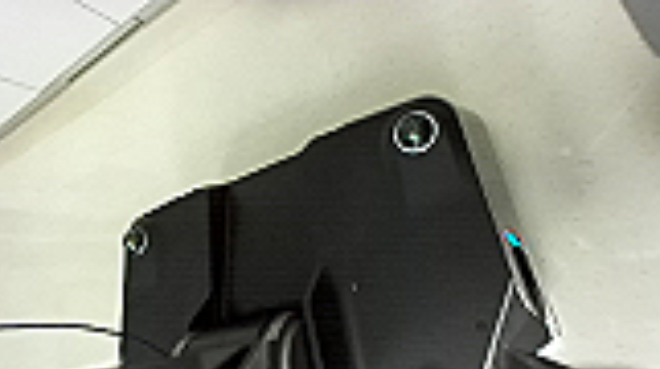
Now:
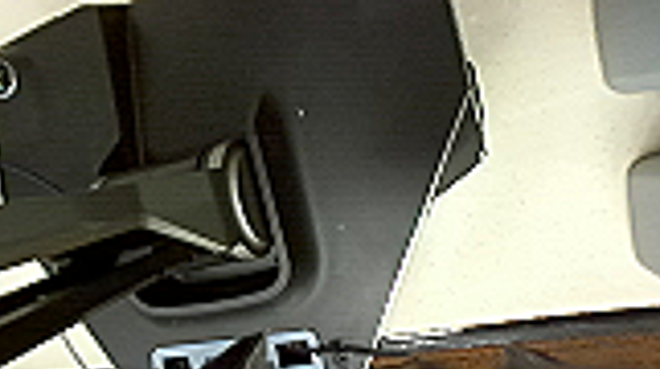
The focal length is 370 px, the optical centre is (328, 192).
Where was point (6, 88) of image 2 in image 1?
[138, 248]
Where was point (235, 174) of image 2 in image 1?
[289, 348]
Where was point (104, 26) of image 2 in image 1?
[211, 204]
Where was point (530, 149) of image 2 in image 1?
[633, 314]
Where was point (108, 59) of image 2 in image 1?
[210, 230]
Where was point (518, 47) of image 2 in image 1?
[596, 202]
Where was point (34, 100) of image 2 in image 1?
[157, 259]
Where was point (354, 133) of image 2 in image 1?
[402, 310]
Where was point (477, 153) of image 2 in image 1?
[547, 331]
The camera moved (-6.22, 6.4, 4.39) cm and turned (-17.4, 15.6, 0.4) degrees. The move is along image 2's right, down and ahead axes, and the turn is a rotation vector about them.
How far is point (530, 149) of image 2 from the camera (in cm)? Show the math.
Match in image 1: (633, 314)
Lens distortion: small
Without the rotation = (633, 314) rotated by (17.4, -15.6, -0.4) degrees = (483, 186)
Parallax in x = 483 - 530 = -47 px
Pixels from centre = 483 - 328 = 155 px
Depth = (focal length * move right - pixels from centre * move ahead) / parallax = (370 * (-6.22) - 155 * 4.39) / (-47) = (-2301.4 - 680.45) / (-47) = -2981.85 / (-47) = 63.4 cm
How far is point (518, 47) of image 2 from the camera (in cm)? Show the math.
Match in image 1: (596, 202)
Lens distortion: small
Without the rotation = (596, 202) rotated by (17.4, -15.6, -0.4) degrees = (471, 92)
Parallax in x = 471 - 518 = -47 px
Pixels from centre = 471 - 328 = 143 px
Depth = (focal length * move right - pixels from centre * move ahead) / parallax = (370 * (-6.22) - 143 * 4.39) / (-47) = (-2301.4 - 627.77) / (-47) = -2929.17 / (-47) = 62.3 cm
